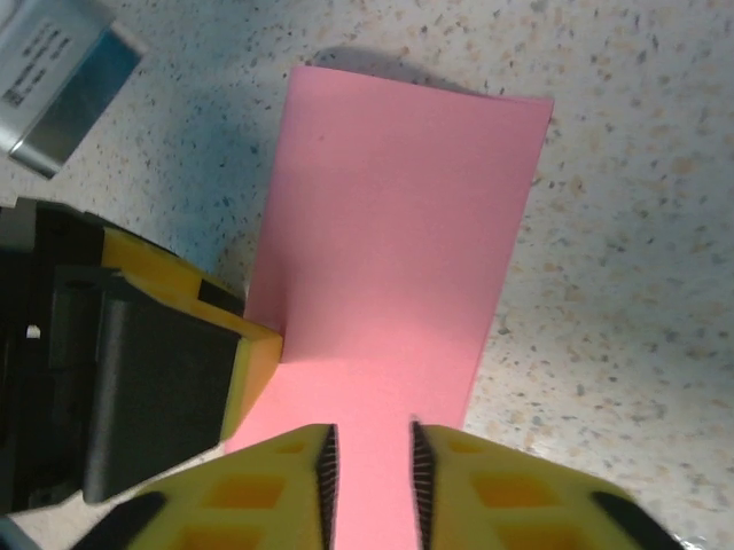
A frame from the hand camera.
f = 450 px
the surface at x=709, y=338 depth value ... 109 millimetres
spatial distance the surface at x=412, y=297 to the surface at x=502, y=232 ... 36 millimetres
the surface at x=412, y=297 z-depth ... 150 millimetres
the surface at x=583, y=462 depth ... 126 millimetres
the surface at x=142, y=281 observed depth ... 128 millimetres
